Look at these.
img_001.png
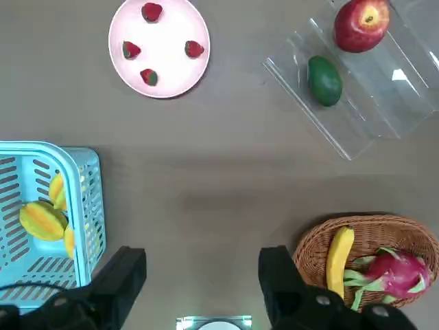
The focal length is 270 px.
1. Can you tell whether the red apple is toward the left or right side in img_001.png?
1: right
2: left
1
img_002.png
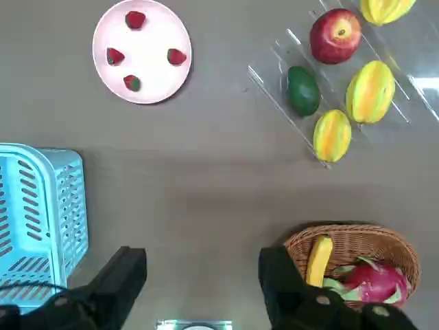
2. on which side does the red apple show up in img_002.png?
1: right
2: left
1
